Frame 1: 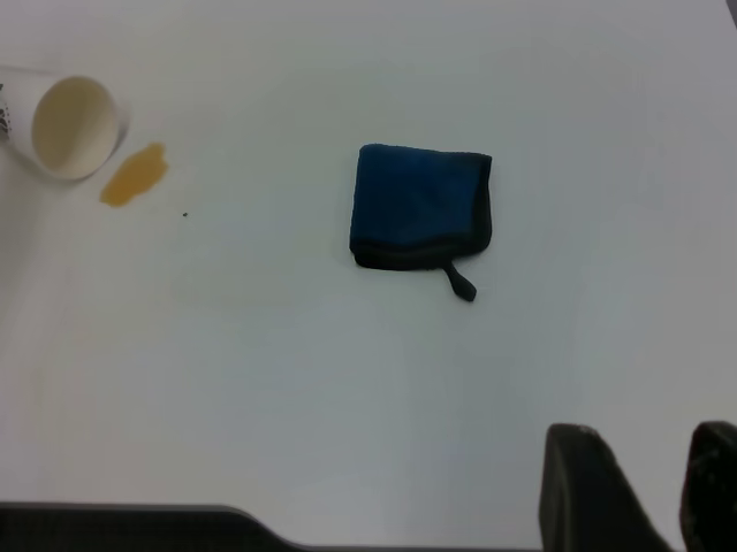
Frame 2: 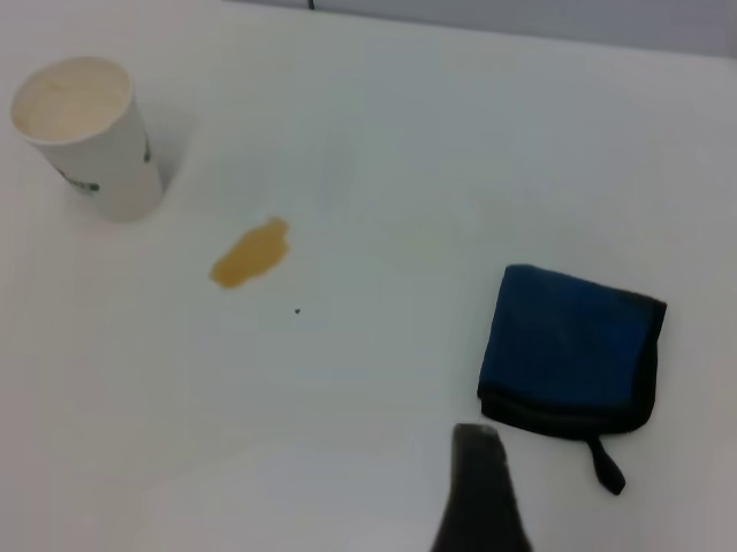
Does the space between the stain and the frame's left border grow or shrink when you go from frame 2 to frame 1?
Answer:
shrink
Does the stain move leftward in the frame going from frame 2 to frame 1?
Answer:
yes
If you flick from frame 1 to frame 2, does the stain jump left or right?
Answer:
right
